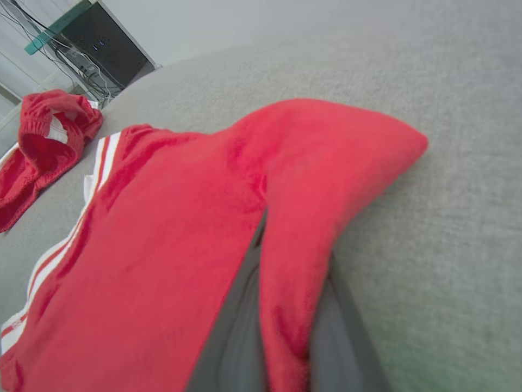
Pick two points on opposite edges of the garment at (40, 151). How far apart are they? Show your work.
True size ≈ 19.4 cm
Edge pixels: (0, 232), (70, 94)
Size in pixels = sqrt((70 - 0)^2 + (232 - 94)^2) = 155 px
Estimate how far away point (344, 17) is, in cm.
24.9
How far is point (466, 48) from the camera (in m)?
0.149
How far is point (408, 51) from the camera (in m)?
0.169
